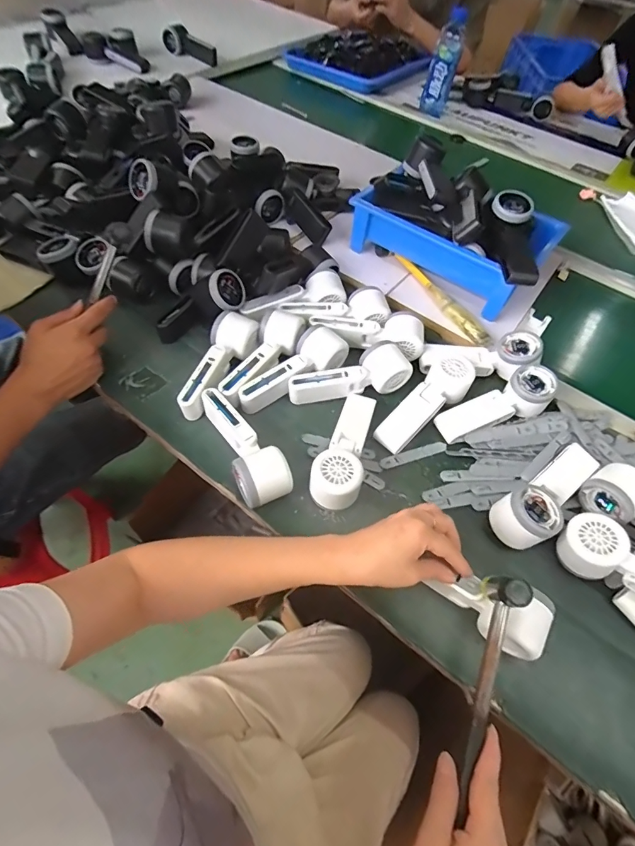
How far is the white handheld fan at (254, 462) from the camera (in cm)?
50.9
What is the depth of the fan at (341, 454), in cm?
50.9
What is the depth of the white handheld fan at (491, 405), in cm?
55.7
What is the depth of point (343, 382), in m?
0.54
